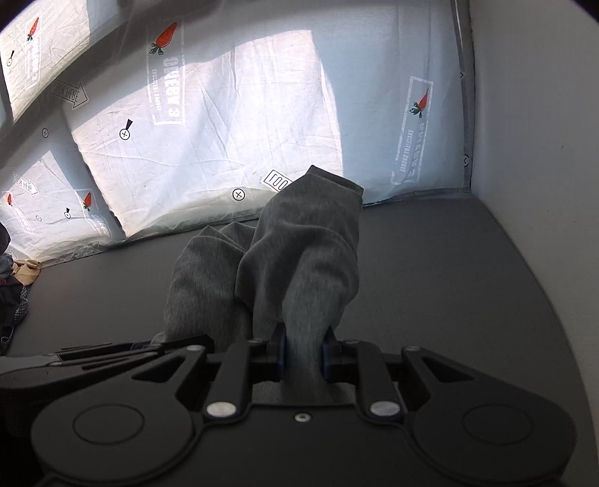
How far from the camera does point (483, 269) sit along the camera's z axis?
37.2cm

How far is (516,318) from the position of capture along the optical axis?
29.6cm

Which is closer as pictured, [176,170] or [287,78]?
[287,78]

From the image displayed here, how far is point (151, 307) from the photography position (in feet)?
1.53

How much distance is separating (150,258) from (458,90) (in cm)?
74.4

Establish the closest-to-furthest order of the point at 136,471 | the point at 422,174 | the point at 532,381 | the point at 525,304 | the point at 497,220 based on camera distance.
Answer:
the point at 136,471 → the point at 532,381 → the point at 525,304 → the point at 497,220 → the point at 422,174

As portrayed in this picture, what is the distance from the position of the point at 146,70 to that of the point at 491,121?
0.64 m

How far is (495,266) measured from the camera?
367 mm

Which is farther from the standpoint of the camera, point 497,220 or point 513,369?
point 497,220

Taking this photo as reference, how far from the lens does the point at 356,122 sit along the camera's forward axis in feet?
1.52

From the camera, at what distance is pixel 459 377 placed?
6.9 centimetres

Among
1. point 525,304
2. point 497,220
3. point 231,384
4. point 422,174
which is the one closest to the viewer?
point 231,384

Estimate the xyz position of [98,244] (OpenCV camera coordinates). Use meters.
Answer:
(-0.639, -0.053, 0.682)

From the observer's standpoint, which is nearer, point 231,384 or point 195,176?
point 231,384

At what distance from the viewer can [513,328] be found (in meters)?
0.29

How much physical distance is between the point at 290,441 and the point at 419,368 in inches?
1.82

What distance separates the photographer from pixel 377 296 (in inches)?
15.23

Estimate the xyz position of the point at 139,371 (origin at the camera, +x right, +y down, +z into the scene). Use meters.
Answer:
(-0.051, 0.034, 0.069)

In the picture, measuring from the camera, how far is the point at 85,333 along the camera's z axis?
440mm

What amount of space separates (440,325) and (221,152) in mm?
506

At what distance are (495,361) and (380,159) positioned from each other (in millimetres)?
401

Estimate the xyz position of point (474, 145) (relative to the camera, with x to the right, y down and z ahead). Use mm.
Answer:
(335, -232, 448)

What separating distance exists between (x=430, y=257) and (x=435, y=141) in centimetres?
23.1
